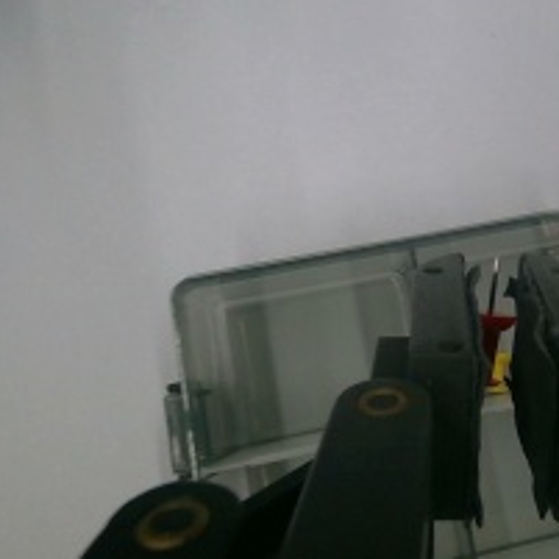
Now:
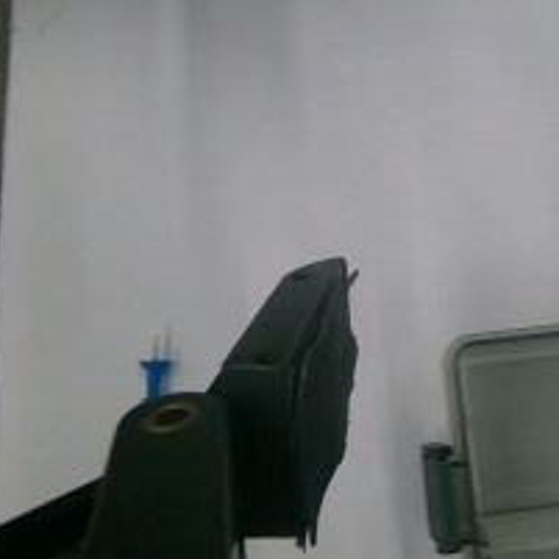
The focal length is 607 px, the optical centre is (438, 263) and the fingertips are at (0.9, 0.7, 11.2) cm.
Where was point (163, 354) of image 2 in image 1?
out of view
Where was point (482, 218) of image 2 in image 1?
[238, 160]
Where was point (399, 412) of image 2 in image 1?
[161, 351]
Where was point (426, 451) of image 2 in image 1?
[169, 390]
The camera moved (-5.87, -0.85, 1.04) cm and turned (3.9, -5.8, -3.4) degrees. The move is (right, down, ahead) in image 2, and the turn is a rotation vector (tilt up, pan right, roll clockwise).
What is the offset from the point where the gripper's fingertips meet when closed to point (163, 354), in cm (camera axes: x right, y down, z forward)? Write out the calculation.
Match in image 1: out of view, so can't triangulate
Depth ≈ 19.1 cm
Right of the camera = (x - centre x) · depth / focal length = (163 - 438) · 19.1 / 607 = -8.7 cm
Down from the camera = (y - centre y) · depth / focal length = (354 - 263) · 19.1 / 607 = 2.9 cm
From the fingertips = (right, down, depth) - fingertips = (-8.7, 2.9, 19.1) - (0.9, 0.7, 11.2) = (-9.6, 2.2, 7.9) cm
Would the fingertips close on that exact spot? no
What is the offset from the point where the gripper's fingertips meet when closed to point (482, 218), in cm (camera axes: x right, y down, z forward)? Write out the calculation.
Match in image 1: (238, 160)
Lens distortion: small
With the camera's turn undone = (238, 160) rotated by (-3.9, 5.8, 3.4) degrees = (311, 195)
Shift in x = 311 - 482 = -171 px
Pixels from centre = 311 - 438 = -127 px
Depth = (focal length · move right - pixels from centre · move ahead) / shift = (607 · (-5.87) - (-127) · 1.04) / (-171) = (-3563.09 - (-132.08)) / (-171) = -3431.01 / (-171) = 20.1 cm
Right of the camera = (x - centre x) · depth / focal length = (482 - 438) · 20.1 / 607 = 1.5 cm
Down from the camera = (y - centre y) · depth / focal length = (218 - 263) · 20.1 / 607 = -1.5 cm
From the fingertips = (right, down, depth) - fingertips = (1.5, -1.5, 20.1) - (0.9, 0.7, 11.2) = (0.6, -2.2, 8.9) cm
Would the fingertips close on that exact spot? no
